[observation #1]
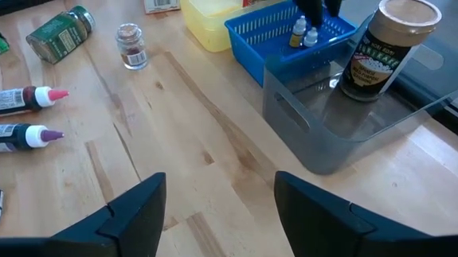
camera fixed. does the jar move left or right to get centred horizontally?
right
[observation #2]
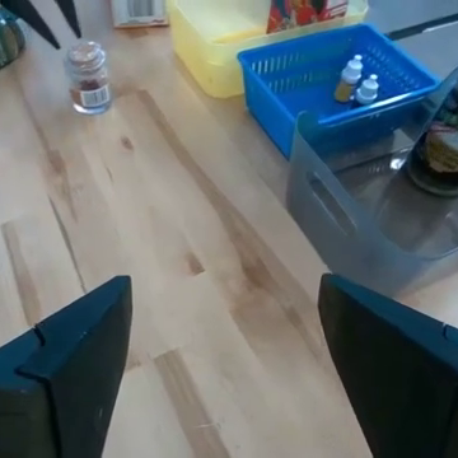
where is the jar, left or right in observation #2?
left
